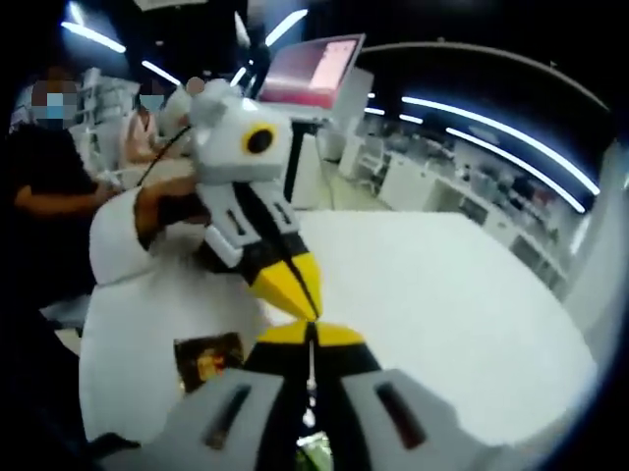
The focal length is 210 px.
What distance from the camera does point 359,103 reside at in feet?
12.599

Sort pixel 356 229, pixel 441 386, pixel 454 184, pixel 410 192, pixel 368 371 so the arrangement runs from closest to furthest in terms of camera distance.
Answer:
pixel 368 371, pixel 441 386, pixel 356 229, pixel 454 184, pixel 410 192

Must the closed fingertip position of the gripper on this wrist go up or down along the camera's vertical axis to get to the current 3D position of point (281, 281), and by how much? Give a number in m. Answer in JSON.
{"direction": "up", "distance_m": 0.022}

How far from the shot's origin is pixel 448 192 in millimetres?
2291

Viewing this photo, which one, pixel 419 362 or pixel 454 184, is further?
pixel 454 184

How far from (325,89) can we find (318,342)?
47.7 centimetres

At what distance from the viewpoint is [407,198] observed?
8.089 feet

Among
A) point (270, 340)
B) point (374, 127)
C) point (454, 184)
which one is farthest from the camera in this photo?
point (374, 127)

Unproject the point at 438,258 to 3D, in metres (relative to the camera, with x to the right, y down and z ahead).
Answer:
(0.269, 0.056, 0.380)

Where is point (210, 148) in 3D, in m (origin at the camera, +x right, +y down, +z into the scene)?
(-0.073, -0.060, 0.126)

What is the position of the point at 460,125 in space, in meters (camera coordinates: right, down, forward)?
(3.501, -2.556, 3.455)

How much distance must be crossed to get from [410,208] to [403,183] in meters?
0.358

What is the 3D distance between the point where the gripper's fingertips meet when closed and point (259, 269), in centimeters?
5.6

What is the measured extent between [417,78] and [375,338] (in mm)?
4987

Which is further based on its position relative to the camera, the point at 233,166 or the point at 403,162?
the point at 403,162

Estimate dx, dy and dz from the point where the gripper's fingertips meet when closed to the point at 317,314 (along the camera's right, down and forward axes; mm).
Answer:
(-8, 4, 12)

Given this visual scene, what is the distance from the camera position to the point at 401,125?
4.267 m

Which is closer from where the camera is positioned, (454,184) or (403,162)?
(454,184)

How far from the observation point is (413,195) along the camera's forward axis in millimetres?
2378

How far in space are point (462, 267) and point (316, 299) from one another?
1.330 ft

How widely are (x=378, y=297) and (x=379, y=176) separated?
10.062 ft

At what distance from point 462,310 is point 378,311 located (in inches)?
6.48

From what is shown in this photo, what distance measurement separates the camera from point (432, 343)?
19.6 centimetres

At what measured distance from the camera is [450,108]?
3.231 m

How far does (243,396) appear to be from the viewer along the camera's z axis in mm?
51

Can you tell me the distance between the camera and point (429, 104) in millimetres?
3585

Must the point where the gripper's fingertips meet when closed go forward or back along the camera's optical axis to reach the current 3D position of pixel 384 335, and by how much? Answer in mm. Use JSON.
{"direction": "forward", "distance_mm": 76}
